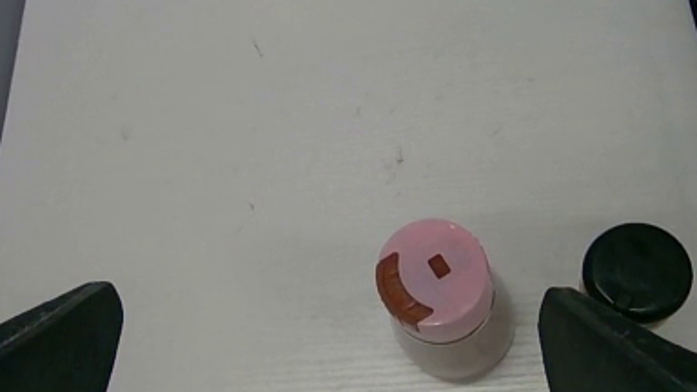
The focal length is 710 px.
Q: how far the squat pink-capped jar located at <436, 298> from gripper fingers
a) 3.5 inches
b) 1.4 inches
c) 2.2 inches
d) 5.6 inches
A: d
